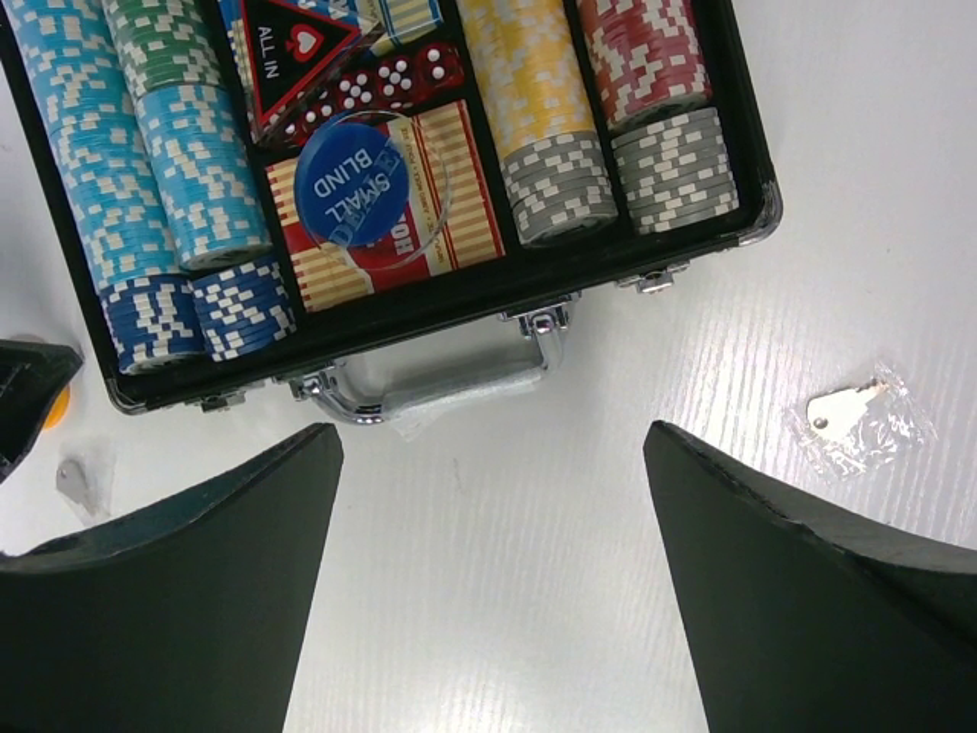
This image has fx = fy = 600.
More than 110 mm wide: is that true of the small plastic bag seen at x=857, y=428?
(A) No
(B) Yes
A

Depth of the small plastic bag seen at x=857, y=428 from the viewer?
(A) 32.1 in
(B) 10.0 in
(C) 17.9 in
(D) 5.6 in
B

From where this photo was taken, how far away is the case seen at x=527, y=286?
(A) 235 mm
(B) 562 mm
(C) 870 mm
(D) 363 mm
A

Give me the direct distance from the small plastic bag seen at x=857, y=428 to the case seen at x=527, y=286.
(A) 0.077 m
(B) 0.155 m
B

